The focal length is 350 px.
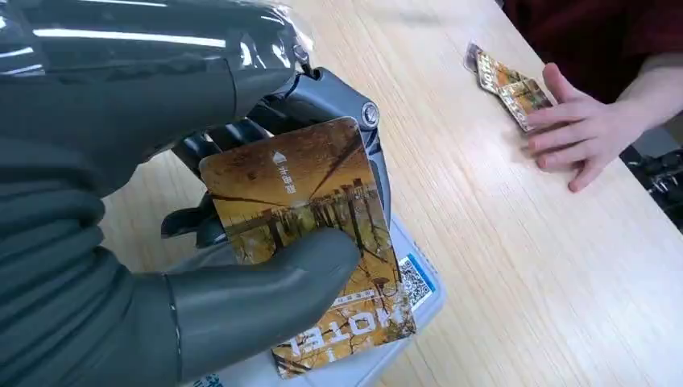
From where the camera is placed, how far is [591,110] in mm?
337

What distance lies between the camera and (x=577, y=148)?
340 mm

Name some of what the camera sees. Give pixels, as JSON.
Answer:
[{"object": "golden-brown picture card", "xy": [300, 196]}]

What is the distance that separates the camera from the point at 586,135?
1.097 feet
